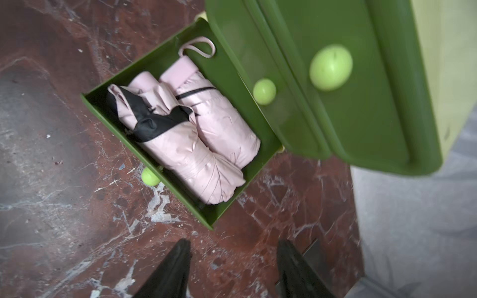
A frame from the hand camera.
**Operator question: how far should I jog the arm left/right and up/down to center on the round pale-green knob located at (332, 62)? Use centimeters.**
5.8 cm to the right, 8.7 cm up.

**Going 10 cm along the direction the fingers point: short of the round pale-green knob located at (332, 62) still? Write 1 for yes and 0 for no.**
0

